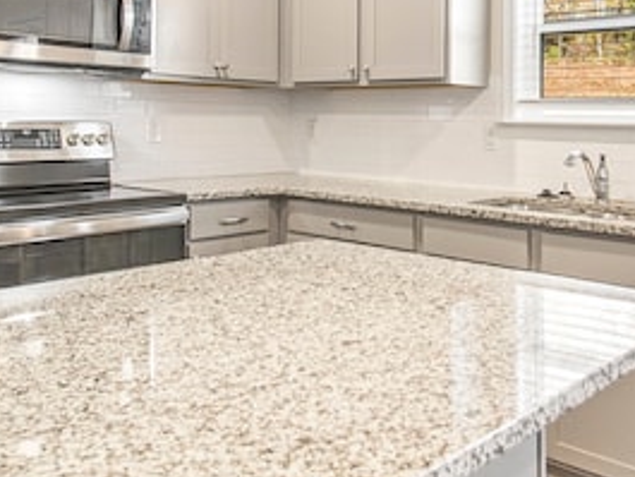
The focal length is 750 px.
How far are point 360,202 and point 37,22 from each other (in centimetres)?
149

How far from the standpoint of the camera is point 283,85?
4066mm

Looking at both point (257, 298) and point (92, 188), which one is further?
point (92, 188)

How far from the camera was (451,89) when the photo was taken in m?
3.60

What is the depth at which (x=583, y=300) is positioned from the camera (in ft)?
4.29

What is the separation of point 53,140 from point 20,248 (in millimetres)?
829

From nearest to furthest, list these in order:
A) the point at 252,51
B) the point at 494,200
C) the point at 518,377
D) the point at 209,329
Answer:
1. the point at 518,377
2. the point at 209,329
3. the point at 494,200
4. the point at 252,51

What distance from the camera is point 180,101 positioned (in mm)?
4077

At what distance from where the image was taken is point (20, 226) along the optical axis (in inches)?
111

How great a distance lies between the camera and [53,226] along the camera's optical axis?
115 inches

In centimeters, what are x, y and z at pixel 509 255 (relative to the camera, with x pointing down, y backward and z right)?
(6, -274, 71)

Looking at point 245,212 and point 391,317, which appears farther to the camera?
point 245,212

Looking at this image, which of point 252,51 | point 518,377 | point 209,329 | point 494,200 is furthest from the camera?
point 252,51

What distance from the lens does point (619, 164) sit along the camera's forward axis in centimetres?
301

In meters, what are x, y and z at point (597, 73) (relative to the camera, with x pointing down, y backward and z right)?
(-0.72, -3.13, 1.24)

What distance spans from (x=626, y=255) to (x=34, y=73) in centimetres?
263

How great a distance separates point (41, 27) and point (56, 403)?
2.52m

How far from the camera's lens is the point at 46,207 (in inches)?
116

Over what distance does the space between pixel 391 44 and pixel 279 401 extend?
9.35 ft

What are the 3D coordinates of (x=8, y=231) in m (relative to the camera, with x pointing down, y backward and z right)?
(-0.04, -2.79, -1.06)

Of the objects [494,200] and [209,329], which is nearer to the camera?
[209,329]

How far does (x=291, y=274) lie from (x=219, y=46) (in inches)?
97.3

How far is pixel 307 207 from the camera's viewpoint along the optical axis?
3.59m
